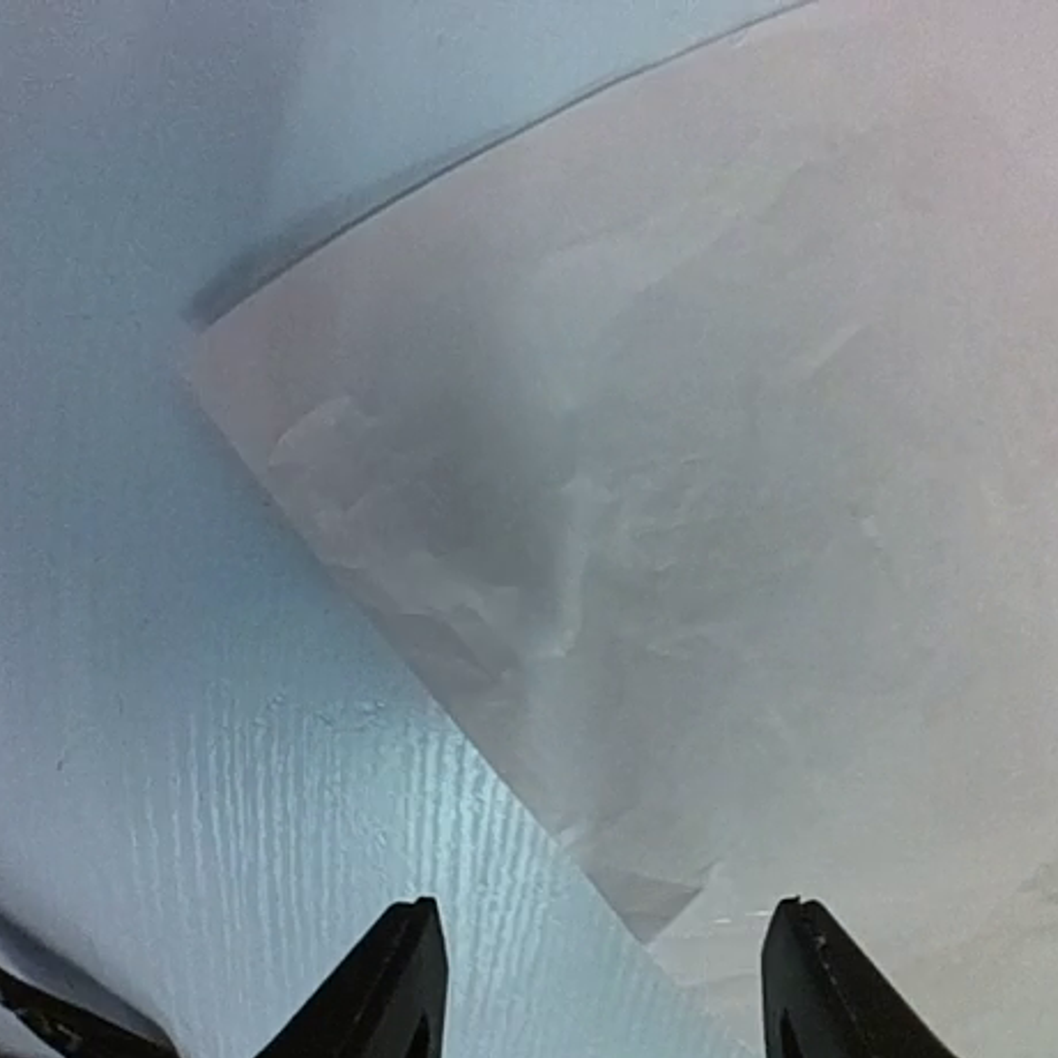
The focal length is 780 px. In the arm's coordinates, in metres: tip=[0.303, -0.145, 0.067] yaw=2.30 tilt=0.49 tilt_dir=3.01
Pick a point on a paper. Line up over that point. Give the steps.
Paper: at (785, 438)
Spot straight below the gripper: (494, 746)
Offset right in the image ≈ 0.066 m
Offset up in the image ≈ 0.063 m
Image right, in the arm's axes = (cos(yaw), sin(yaw)) = (cos(2.30), sin(2.30)) = (-0.666, 0.746)
Image up, in the arm's axes = (-sin(yaw), cos(yaw)) = (-0.746, -0.666)
Move = offset right · image right + offset up · image up = 0.066 · (-0.666, 0.746) + 0.063 · (-0.746, -0.666) = (-0.091, 0.007) m
Goal = tip + move = (0.303, -0.145) + (-0.091, 0.007) = (0.212, -0.138) m
Length of the move = √((-0.091)² + 0.007²) = 0.091 m
Lined up before the move (within 0.02 m)? 0.091 ≥ 0.02, so no
